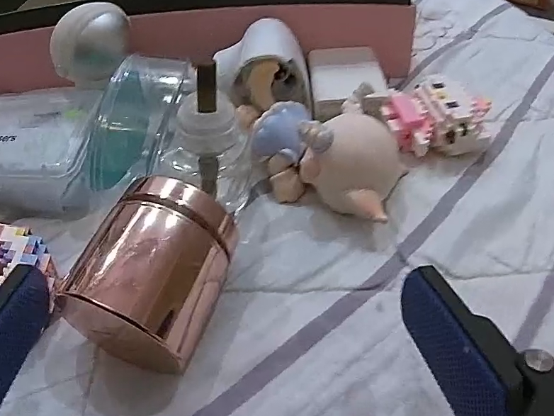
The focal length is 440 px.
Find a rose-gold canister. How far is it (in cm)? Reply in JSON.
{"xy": [142, 288], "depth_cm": 11.7}
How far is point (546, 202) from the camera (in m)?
0.16
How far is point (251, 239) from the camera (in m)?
0.17
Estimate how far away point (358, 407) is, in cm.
11.2
